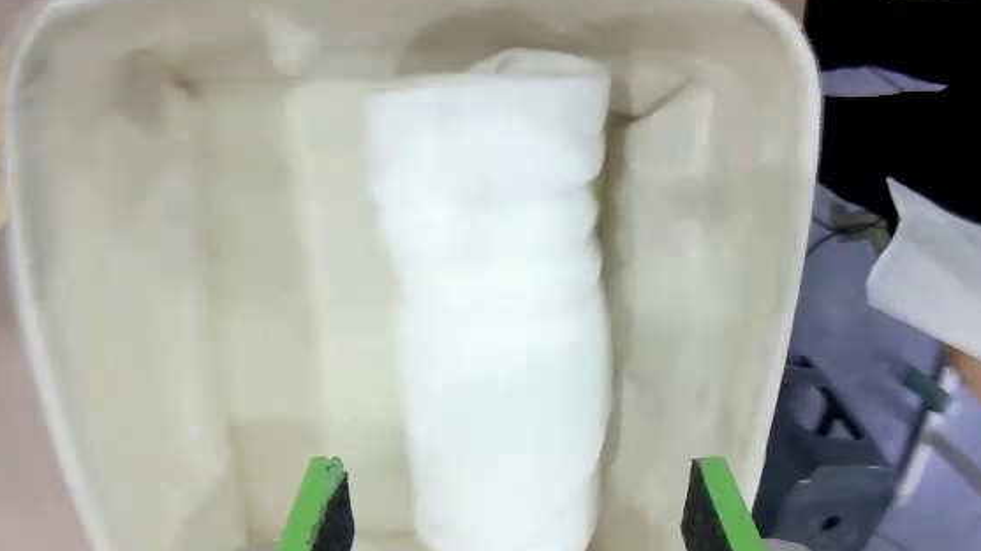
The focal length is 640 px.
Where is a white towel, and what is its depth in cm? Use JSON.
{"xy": [492, 367], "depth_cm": 21.1}
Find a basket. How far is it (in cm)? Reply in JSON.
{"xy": [43, 245], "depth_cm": 14.3}
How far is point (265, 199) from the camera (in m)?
0.250
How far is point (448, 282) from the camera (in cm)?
20.1
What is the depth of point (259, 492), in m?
0.300
